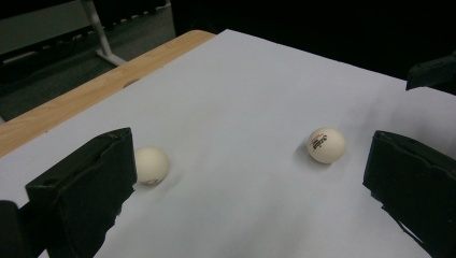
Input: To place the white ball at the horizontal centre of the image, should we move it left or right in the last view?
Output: left
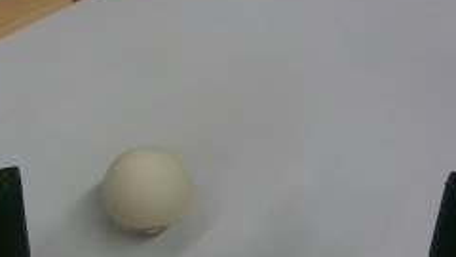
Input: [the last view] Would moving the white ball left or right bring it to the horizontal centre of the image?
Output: right
